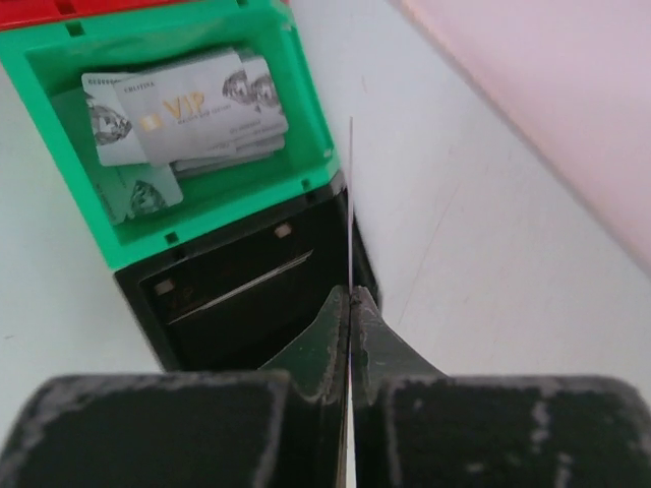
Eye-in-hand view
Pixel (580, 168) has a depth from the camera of 475 millimetres.
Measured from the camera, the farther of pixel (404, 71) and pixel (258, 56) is pixel (404, 71).
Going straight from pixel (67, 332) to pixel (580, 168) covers 513 millimetres.
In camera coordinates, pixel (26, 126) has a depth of 279 millimetres.
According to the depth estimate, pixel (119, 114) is 275 millimetres from the camera.
